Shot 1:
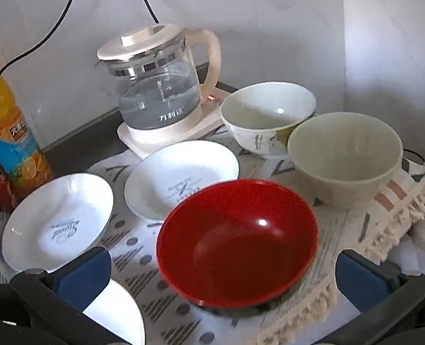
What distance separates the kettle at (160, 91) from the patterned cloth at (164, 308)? Approximately 339 mm.
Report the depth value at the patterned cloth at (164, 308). Approximately 392 mm.
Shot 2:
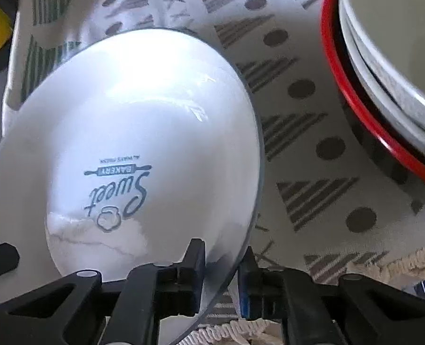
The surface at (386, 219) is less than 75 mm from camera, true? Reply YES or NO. NO.
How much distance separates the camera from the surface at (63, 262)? Approximately 196 mm.
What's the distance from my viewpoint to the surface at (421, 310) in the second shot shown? Approximately 64 mm.
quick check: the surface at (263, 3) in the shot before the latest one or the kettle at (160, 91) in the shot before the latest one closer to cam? The kettle at (160, 91) in the shot before the latest one.
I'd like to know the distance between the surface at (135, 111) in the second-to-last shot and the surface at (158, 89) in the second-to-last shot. Approximately 63 mm.
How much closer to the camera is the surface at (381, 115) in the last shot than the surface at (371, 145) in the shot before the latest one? 345 mm.
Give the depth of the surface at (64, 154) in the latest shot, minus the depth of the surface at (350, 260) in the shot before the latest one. 109 mm.
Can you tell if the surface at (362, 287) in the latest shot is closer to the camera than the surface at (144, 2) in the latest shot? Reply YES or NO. YES.
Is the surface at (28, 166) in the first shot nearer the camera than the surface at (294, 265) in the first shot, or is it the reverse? The surface at (294, 265) in the first shot.
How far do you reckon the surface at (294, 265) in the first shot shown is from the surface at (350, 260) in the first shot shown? Approximately 247 mm.
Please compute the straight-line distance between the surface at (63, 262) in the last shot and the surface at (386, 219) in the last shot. Approximately 193 mm.
